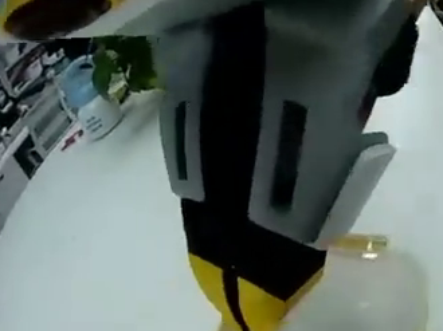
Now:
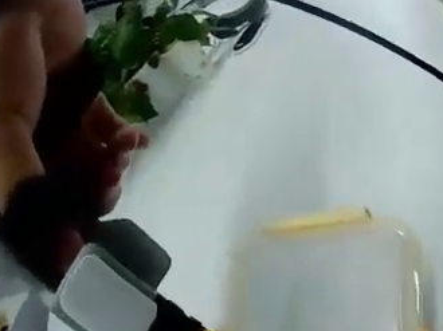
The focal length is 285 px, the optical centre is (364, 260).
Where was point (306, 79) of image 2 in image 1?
hidden
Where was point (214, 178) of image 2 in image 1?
hidden
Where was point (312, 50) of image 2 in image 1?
hidden
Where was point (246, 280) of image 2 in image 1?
hidden
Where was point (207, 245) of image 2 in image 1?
hidden
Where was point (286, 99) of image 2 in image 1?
hidden
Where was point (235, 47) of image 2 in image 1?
hidden
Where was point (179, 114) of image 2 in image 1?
hidden
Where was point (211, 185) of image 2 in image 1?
hidden
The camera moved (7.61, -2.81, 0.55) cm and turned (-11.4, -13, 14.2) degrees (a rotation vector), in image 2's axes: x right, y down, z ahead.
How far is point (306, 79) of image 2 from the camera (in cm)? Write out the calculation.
In image 1: hidden, so can't triangulate
Depth by eye: about 30.7 cm
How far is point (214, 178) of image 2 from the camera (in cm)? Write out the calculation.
In image 1: hidden, so can't triangulate
Depth by eye: about 29.9 cm
